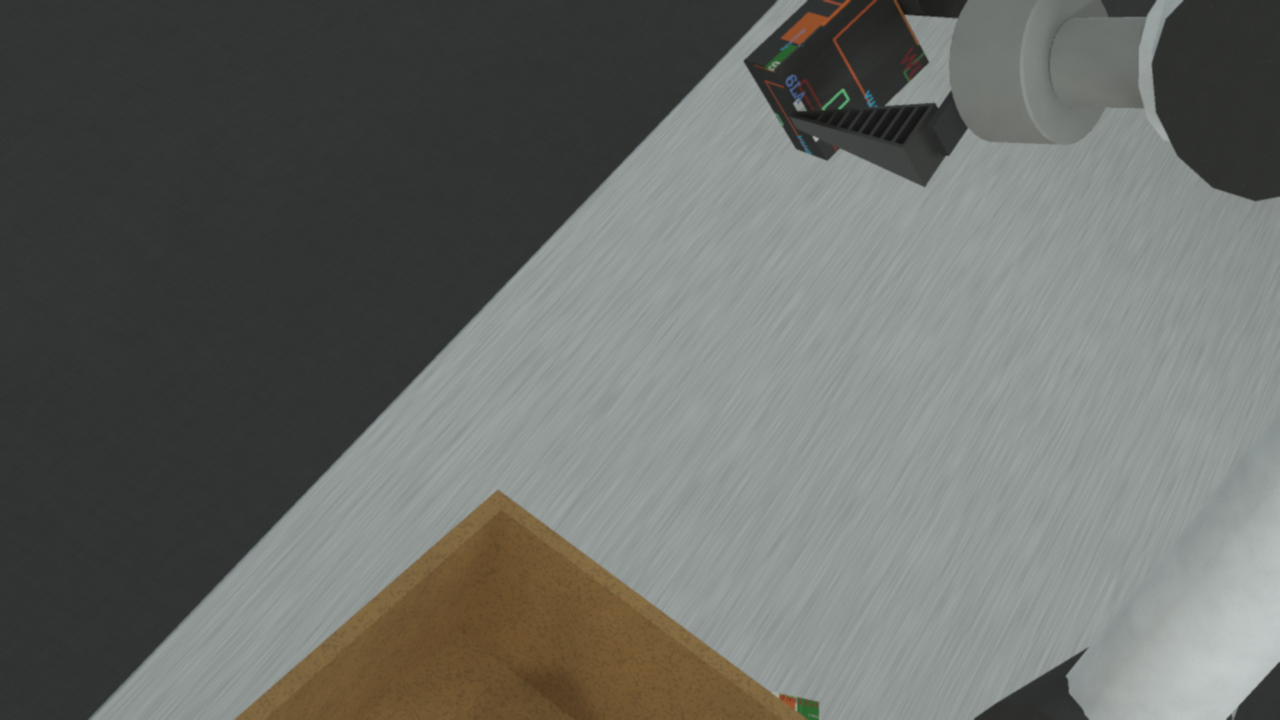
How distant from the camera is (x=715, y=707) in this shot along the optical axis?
3.844 ft

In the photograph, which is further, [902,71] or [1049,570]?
[1049,570]

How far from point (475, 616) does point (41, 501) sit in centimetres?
114.8

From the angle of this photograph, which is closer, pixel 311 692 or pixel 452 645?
pixel 311 692

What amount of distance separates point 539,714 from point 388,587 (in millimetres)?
164

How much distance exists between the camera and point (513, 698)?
4.098ft

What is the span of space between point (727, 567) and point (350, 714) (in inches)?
11.87

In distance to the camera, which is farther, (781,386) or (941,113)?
(781,386)

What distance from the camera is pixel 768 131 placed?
5.641 feet

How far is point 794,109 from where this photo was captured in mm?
1145

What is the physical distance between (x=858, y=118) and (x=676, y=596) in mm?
385

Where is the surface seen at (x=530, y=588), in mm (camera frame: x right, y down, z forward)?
(-64, 133, 1213)

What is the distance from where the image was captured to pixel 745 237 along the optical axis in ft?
5.30

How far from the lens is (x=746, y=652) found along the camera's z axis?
133.0 cm

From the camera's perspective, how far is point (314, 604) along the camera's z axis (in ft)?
4.14

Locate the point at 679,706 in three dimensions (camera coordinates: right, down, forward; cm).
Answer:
(2.3, 19.8, 118.9)

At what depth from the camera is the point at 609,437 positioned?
4.683 ft
